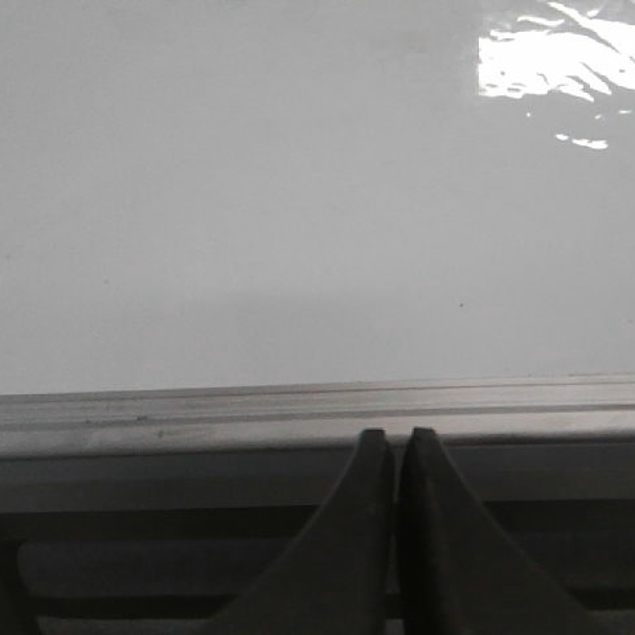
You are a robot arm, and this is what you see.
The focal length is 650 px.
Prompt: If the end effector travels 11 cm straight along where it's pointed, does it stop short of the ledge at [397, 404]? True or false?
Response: false

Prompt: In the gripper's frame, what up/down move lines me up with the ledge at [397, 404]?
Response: down by 3.3 cm

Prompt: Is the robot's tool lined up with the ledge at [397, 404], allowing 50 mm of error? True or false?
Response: true

